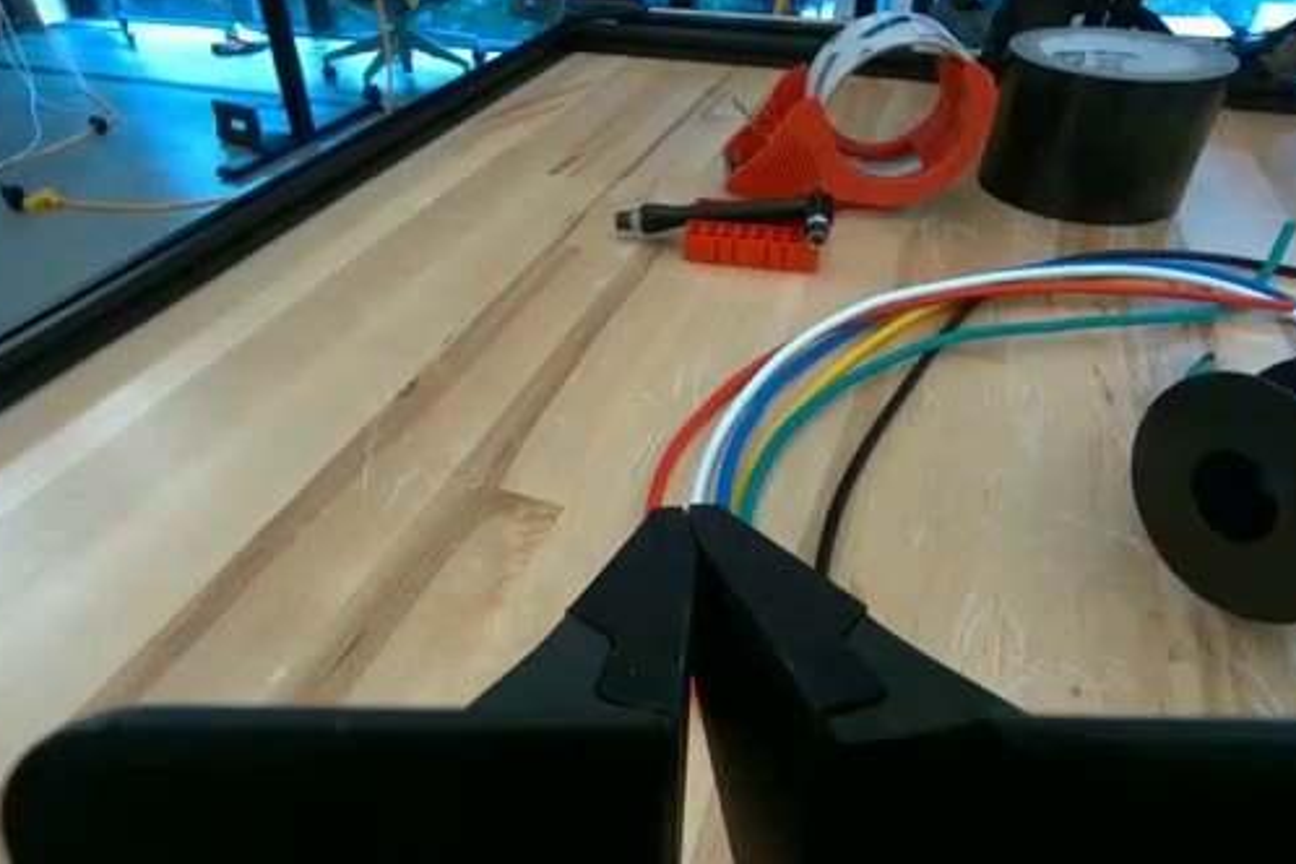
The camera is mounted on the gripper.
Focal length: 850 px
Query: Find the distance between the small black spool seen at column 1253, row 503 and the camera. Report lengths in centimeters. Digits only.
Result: 22.4
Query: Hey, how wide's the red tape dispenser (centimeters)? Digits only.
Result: 11.9
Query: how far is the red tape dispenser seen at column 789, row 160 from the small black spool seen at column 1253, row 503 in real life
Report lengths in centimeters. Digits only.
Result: 27.4
